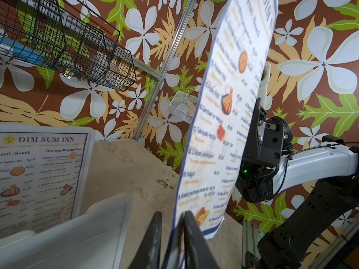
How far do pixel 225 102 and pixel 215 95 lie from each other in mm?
13

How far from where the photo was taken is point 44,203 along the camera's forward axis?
0.277m

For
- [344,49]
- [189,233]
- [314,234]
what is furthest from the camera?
[344,49]

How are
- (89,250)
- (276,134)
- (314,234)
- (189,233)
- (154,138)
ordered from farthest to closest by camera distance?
(154,138)
(314,234)
(276,134)
(89,250)
(189,233)

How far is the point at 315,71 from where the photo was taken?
0.606 metres

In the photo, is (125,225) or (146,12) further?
(146,12)

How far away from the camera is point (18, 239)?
114 mm

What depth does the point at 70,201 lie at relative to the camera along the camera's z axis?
31.5 centimetres

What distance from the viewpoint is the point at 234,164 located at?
0.448 feet

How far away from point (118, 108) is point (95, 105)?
0.407 ft

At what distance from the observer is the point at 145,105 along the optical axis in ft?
3.002

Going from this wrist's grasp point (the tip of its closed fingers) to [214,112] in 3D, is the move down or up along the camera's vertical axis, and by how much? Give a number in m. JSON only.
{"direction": "up", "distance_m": 0.062}

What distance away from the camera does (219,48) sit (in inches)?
3.28

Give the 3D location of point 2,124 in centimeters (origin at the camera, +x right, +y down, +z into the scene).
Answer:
(-24.5, -1.4, 19.9)

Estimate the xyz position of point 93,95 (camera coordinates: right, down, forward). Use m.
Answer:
(-0.351, -0.151, 0.599)

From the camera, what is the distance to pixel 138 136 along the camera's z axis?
3.183 feet

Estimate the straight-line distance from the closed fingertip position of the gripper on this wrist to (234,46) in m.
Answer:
0.109

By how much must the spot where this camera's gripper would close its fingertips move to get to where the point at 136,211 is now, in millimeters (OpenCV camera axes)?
(-131, 175, 370)

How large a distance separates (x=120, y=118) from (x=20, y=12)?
500 mm

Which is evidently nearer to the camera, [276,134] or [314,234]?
[276,134]

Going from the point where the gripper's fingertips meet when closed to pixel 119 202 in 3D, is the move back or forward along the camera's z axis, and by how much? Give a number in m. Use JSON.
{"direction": "forward", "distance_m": 0.099}

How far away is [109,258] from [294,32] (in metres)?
0.893

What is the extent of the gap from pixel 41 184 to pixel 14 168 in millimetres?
54

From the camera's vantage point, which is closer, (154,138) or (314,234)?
(314,234)

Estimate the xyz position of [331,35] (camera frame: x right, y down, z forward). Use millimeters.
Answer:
(571, -351, 582)

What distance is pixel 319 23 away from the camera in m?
0.593

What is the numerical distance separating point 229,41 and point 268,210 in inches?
32.00
